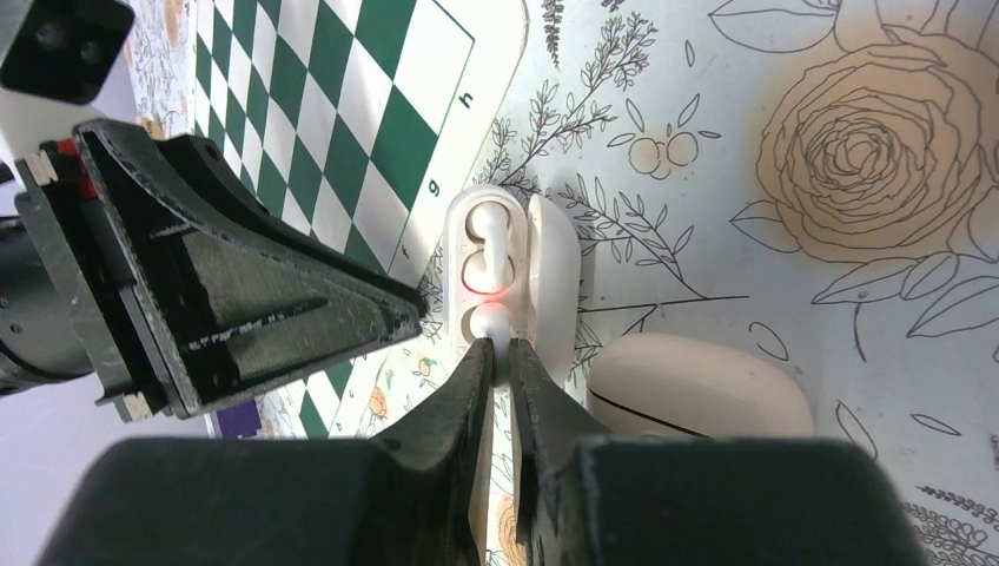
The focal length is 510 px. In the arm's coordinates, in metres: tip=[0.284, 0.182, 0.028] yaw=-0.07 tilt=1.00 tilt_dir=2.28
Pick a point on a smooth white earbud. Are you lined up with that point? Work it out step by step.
Smooth white earbud: at (487, 217)
Spot straight below the gripper: (557, 333)
Error right in the picture ≈ -0.005 m
Error up in the picture ≈ 0.039 m
Picture right, in the arm's axes = (cos(yaw), sin(yaw)) = (cos(-0.07), sin(-0.07)) = (0.998, -0.070)
Picture up, in the arm's axes = (-sin(yaw), cos(yaw)) = (0.070, 0.998)
Move = error right * picture right + error up * picture up = -0.005 * (0.998, -0.070) + 0.039 * (0.070, 0.998) = (-0.002, 0.039) m
Goal = tip + move = (0.284, 0.182) + (-0.002, 0.039) = (0.282, 0.221) m
Length of the move = sqrt((-0.002)^2 + 0.039^2) = 0.039 m
Lined up (within 0.02 m)? 0.039 >= 0.02, so no
